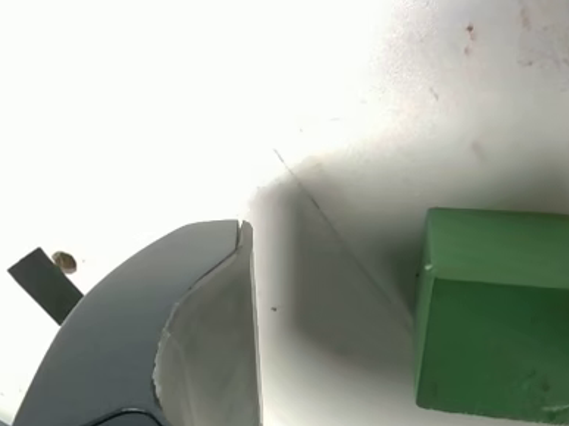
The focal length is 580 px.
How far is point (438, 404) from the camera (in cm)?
14.7
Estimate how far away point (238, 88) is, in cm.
15.8
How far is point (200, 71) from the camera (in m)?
0.158
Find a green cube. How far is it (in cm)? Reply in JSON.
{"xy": [509, 316], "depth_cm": 13.0}
